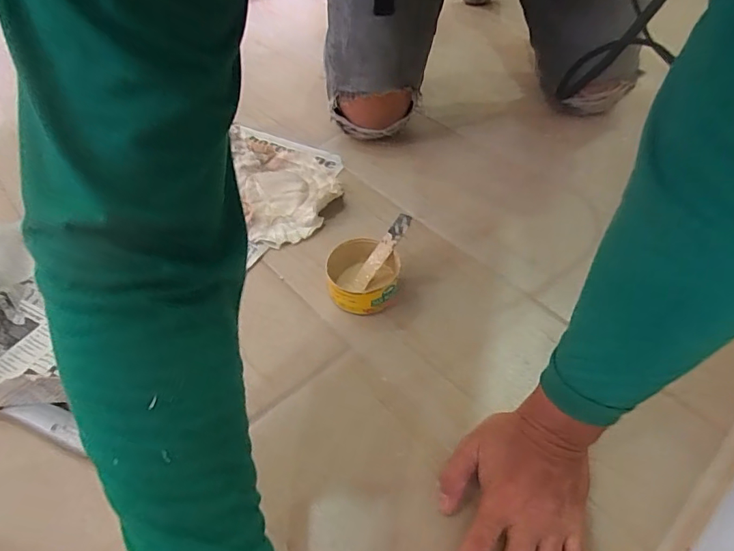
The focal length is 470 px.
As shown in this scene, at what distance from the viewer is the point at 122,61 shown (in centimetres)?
20.5

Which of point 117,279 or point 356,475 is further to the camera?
point 356,475

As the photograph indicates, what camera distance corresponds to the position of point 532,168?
2.428 feet

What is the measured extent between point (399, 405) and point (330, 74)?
1.635 ft

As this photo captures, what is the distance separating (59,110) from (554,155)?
2.344 feet

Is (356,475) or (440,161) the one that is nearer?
(356,475)

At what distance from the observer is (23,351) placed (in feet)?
1.667

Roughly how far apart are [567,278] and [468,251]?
12.2 centimetres

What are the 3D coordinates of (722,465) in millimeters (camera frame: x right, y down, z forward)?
(323, 172, 425)

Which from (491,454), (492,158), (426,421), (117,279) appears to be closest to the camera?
(117,279)

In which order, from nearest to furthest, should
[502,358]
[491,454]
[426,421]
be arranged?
[491,454], [426,421], [502,358]

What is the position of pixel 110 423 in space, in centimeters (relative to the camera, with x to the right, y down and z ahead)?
(-13.6, 7.8, 24.8)

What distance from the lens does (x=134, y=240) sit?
23.9cm

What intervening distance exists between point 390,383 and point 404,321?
8.0 centimetres

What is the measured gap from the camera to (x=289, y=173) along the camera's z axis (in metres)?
0.714

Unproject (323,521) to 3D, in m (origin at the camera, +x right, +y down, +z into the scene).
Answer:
(-0.036, 0.206, 0.393)

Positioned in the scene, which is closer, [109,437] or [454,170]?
[109,437]

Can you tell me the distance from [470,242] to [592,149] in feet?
1.028

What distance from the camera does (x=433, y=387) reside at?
473 mm

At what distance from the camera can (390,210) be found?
656mm

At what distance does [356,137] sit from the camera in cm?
77.6

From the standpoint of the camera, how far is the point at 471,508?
0.403 metres

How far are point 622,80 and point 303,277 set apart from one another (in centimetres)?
59.5
